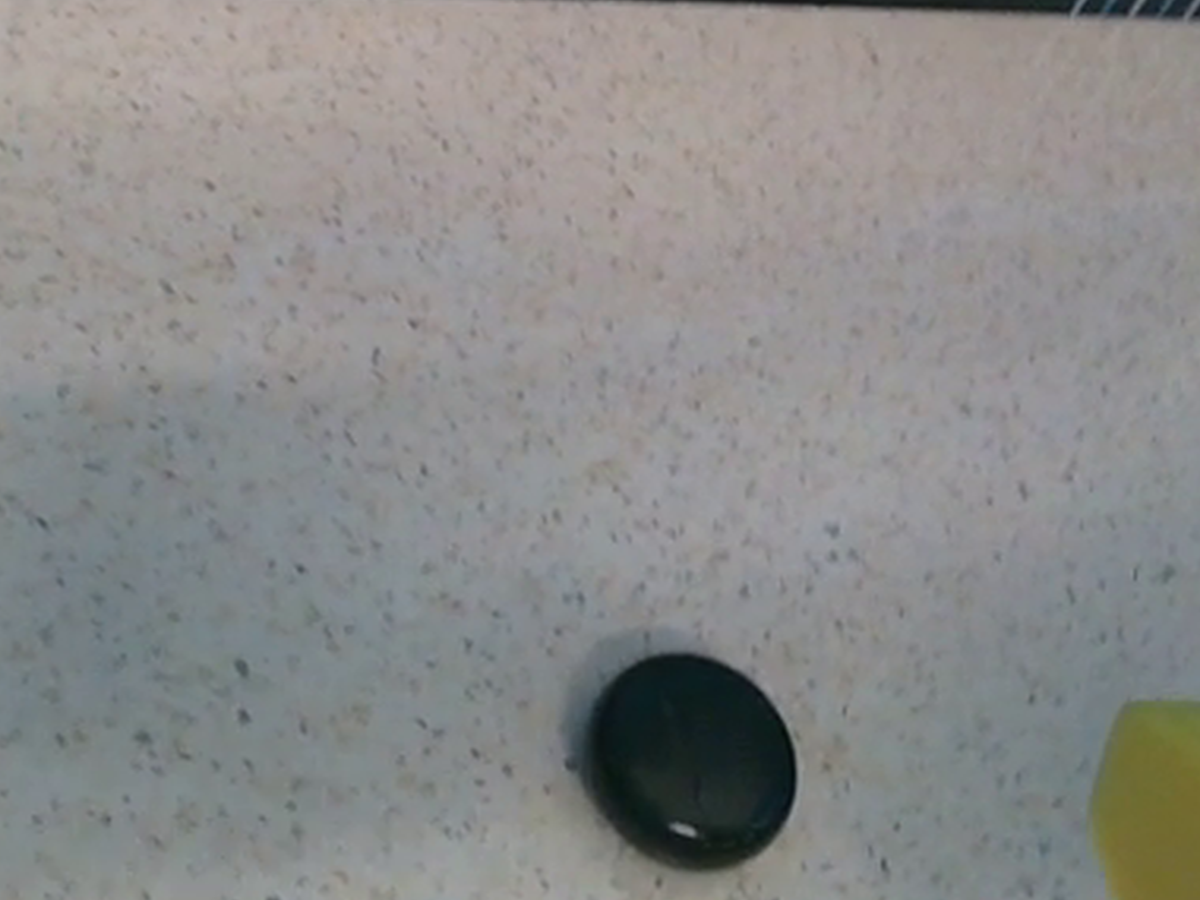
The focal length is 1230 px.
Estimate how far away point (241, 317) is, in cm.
35.5
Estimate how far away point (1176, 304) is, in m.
0.456
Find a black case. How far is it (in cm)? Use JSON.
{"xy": [696, 759], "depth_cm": 27.4}
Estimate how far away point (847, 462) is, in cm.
36.8
